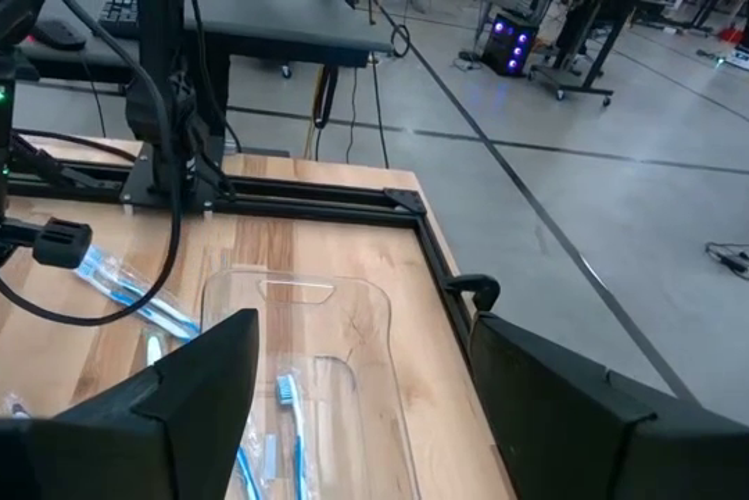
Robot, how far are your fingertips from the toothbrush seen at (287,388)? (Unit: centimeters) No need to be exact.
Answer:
Looks like 36 cm.
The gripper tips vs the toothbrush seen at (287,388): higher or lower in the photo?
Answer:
The gripper tips are higher in the photo.
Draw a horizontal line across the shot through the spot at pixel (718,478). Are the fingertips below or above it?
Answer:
The fingertips appear above the spot at pixel (718,478) in the shot.
